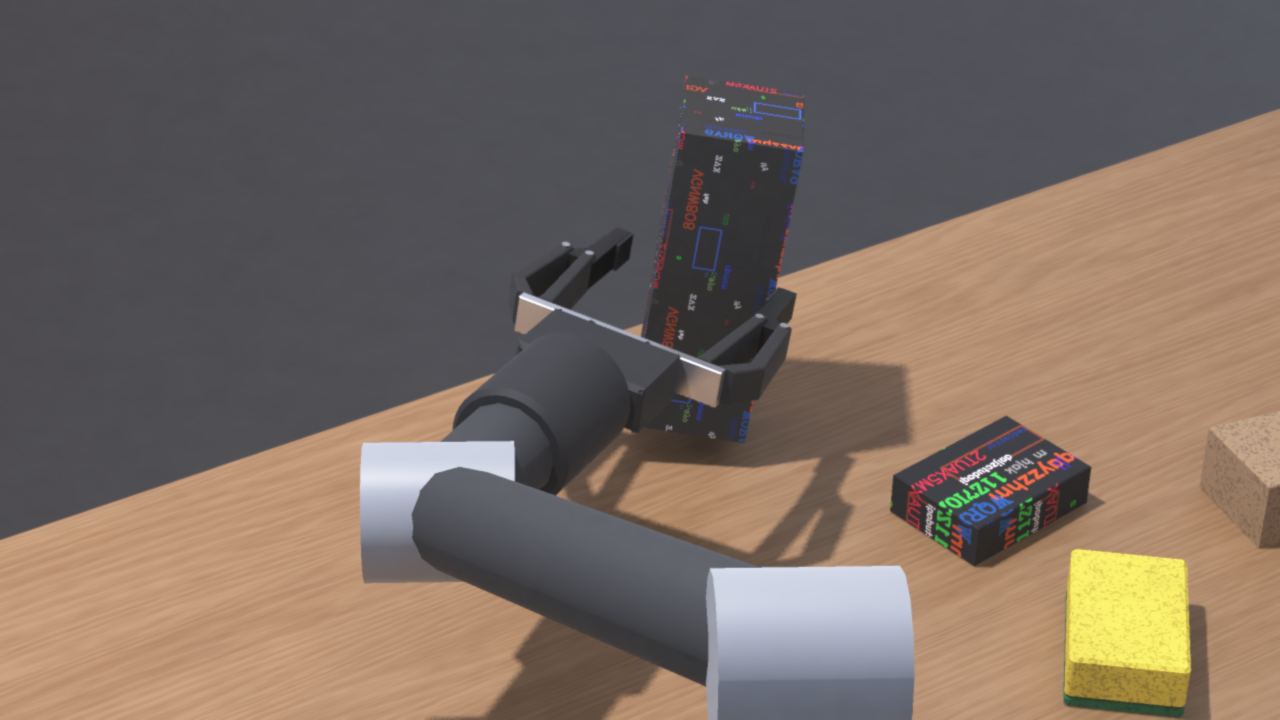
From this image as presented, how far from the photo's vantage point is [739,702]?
1051 mm

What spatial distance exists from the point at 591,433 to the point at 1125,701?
0.32 metres

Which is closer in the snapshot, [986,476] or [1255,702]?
[1255,702]

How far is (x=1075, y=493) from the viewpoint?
1.62 meters

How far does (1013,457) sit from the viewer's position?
1627 mm

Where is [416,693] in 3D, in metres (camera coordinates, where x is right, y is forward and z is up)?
(-0.118, 1.486, -0.175)

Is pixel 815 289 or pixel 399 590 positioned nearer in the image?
pixel 399 590

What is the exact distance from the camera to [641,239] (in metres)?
3.58

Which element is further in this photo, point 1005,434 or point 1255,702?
point 1005,434

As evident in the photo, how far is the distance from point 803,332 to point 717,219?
224mm

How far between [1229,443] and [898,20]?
2547 millimetres

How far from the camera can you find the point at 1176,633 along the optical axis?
1.49 m

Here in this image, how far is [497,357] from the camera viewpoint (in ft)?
10.99

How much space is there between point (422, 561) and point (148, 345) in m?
2.07

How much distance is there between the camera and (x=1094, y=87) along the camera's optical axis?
3.94 meters

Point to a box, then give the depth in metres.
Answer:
(990, 490), 1.600 metres

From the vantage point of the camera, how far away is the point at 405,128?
3.81 m

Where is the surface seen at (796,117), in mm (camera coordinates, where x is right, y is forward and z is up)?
(88, 1587, 136)
